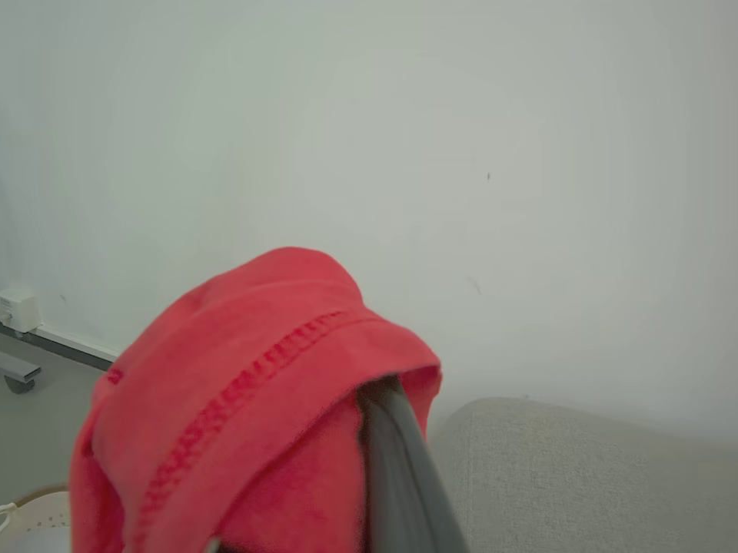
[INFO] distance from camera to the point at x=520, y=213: 54.9cm.
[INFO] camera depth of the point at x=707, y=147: 46.7cm.
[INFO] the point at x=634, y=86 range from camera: 46.9cm.
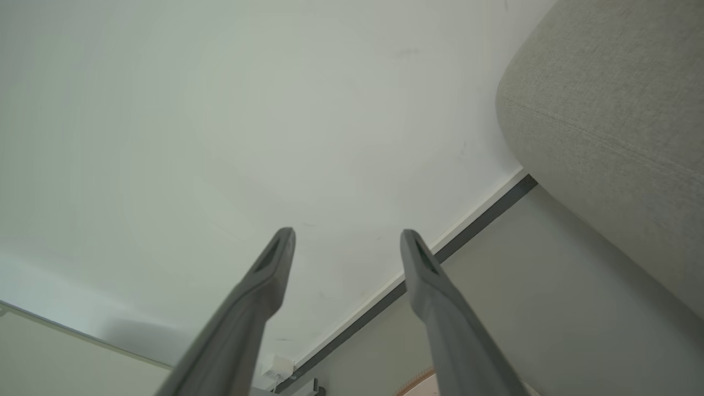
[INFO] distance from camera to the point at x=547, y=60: 29.4cm.
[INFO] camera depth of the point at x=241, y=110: 53.0cm.
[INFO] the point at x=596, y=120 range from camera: 22.7cm.
